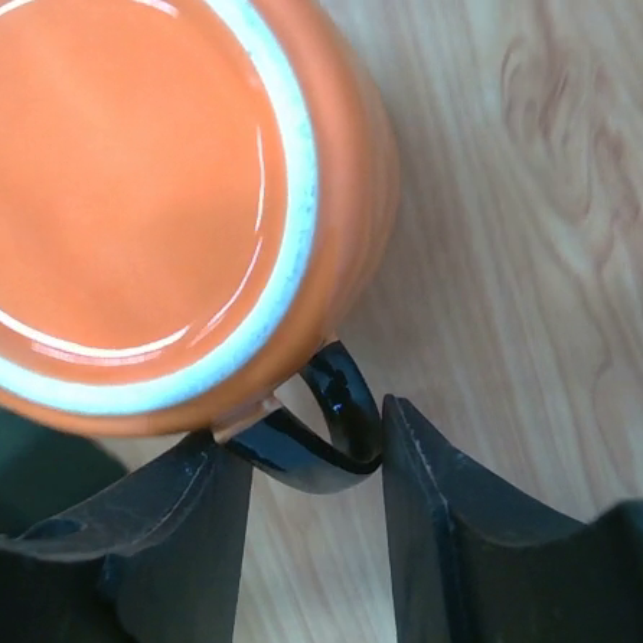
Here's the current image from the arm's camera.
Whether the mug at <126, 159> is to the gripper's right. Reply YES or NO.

NO.

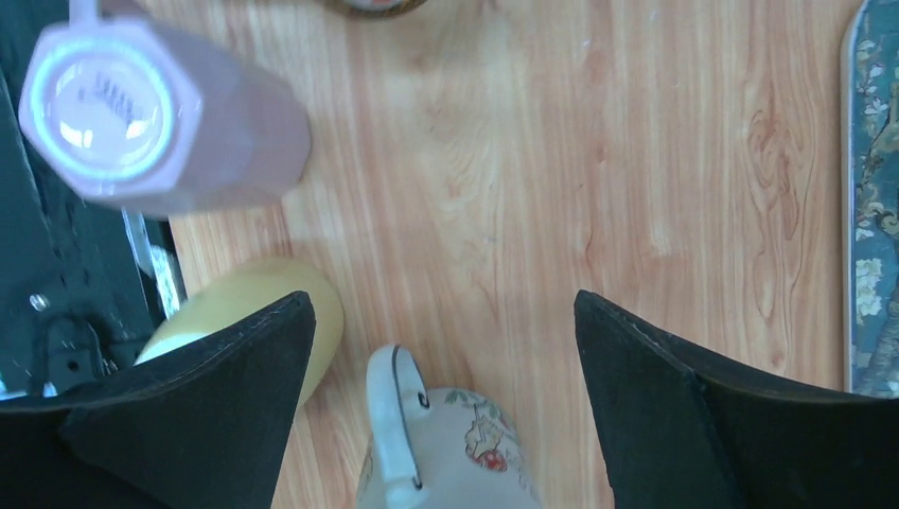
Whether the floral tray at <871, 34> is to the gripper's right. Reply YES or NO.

YES.

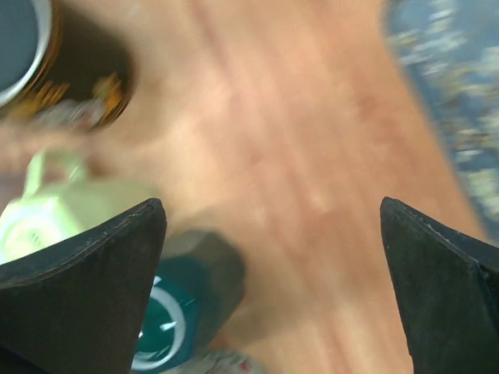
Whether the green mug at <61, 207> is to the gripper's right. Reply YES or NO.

NO.

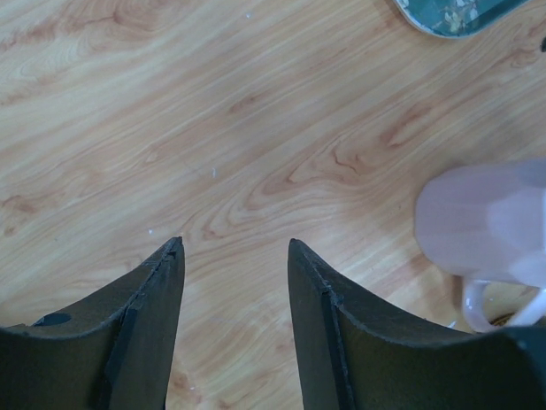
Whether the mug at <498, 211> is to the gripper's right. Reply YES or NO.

YES.

